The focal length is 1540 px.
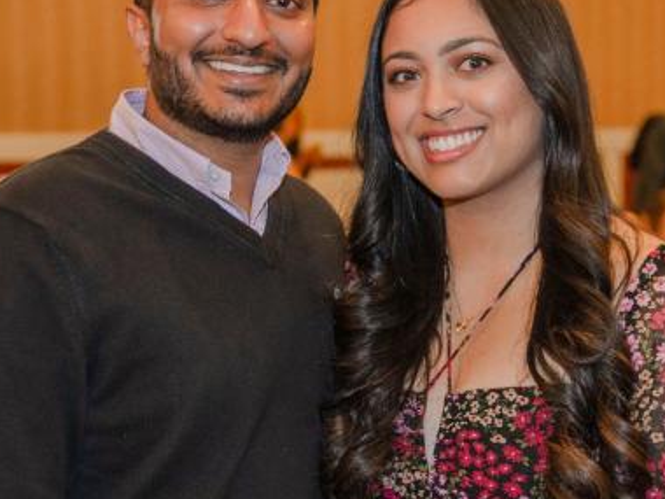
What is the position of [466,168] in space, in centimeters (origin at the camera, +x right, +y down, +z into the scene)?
(14, -9, 166)

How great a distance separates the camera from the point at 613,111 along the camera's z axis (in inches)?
422

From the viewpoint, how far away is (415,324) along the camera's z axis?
1.78m

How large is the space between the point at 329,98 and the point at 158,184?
25.9 ft

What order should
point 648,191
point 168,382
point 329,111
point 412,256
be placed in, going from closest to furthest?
point 168,382 → point 412,256 → point 648,191 → point 329,111

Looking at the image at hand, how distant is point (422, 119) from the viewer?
5.47 feet

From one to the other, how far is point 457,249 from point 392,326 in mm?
129

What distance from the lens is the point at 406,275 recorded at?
184cm

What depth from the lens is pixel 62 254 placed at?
5.14 feet

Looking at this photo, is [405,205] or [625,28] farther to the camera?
[625,28]

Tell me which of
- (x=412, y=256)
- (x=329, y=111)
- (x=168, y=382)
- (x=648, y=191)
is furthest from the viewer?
(x=329, y=111)

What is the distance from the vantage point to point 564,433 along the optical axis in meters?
1.57

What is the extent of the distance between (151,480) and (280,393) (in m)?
0.18

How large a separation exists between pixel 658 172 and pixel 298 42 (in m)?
6.21

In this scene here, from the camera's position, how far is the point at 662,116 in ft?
26.0

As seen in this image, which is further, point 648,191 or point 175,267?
point 648,191

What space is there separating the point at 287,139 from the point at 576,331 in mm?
5961

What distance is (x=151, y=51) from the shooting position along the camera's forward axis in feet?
5.97

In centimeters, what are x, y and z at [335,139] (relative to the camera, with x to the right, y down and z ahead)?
(2, -68, 952)

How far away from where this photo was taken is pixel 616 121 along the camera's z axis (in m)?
10.7

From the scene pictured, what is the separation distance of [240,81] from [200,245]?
21cm

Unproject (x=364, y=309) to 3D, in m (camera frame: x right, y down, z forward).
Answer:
(0.04, 0.07, 1.77)

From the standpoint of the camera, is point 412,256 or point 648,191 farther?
point 648,191
